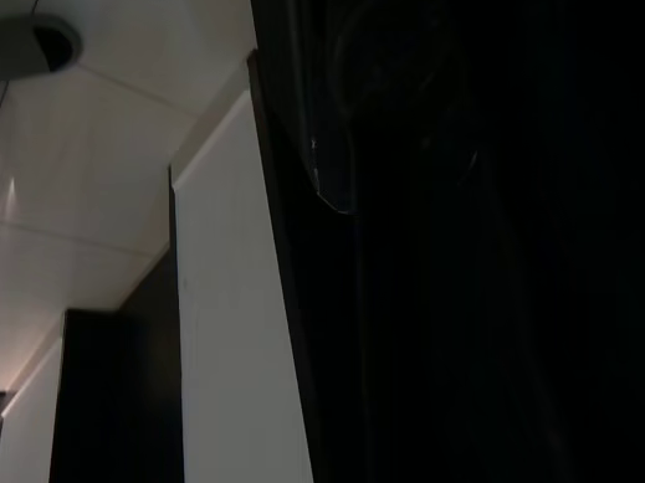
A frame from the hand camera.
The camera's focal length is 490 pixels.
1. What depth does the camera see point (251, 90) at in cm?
92.4
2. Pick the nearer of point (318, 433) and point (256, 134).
point (318, 433)
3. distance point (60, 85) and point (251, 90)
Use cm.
36.8
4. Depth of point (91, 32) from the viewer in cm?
89.2
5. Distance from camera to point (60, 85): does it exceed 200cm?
No
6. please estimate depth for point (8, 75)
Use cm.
86.0
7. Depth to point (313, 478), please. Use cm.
57.1
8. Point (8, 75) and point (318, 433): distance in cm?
78.8
